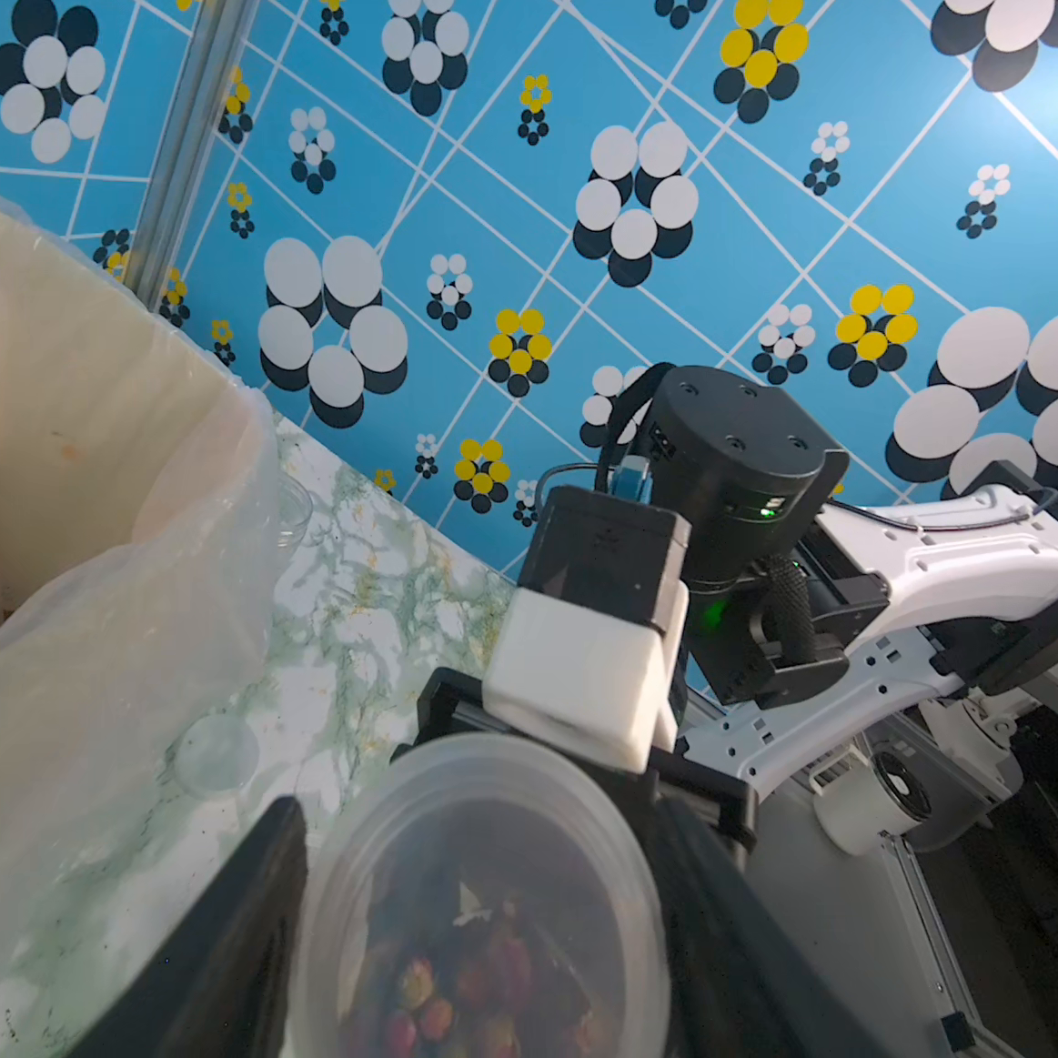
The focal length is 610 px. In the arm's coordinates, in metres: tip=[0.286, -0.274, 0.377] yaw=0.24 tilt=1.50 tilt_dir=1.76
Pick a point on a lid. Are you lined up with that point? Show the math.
Lid: pixel (482, 916)
Spot straight below the gripper: (430, 866)
Gap right in the image ≈ 0.009 m
Gap up in the image ≈ -0.005 m
Image right, in the arm's axes = (cos(yaw), sin(yaw)) = (cos(0.24), sin(0.24)) = (0.971, 0.238)
Image up, in the arm's axes = (-sin(yaw), cos(yaw)) = (-0.238, 0.971)
Move = gap right * image right + gap up * image up = 0.009 * (0.971, 0.238) + (-0.005) * (-0.238, 0.971) = (0.010, -0.003) m
Target = tip + move = (0.286, -0.274) + (0.010, -0.003) = (0.296, -0.277) m
Distance to move = sqrt(0.010^2 + (-0.003)^2) = 0.010 m
Lined up (within 0.02 m)? 0.010 < 0.02, so yes
